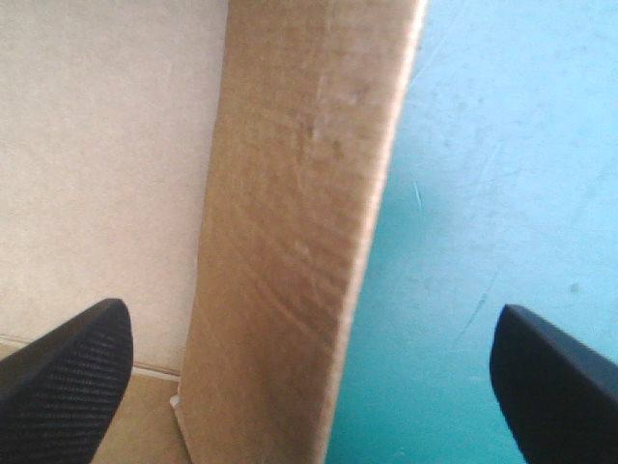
Compute the left/right, up/down and forward/back components of the move to the box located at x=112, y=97, in the hand frame. Roughly is fine. Reply in plain English.
Answer: Should be 8cm left, 5cm up and 10cm forward.
